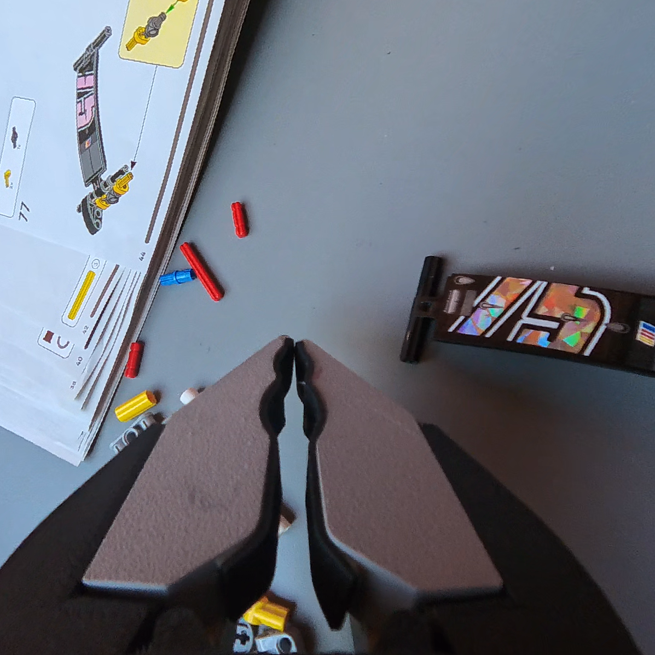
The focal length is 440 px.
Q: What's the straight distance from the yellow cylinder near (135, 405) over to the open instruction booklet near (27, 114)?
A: 15.1 cm.
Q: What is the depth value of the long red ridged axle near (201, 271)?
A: 18.9 cm.
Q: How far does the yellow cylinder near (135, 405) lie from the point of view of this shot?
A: 17.6 cm.
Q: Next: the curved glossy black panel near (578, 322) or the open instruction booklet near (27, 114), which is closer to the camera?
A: The curved glossy black panel.
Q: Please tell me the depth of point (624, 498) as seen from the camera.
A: 14.3 cm.
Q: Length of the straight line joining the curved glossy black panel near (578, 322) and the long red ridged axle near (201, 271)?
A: 14.1 cm.
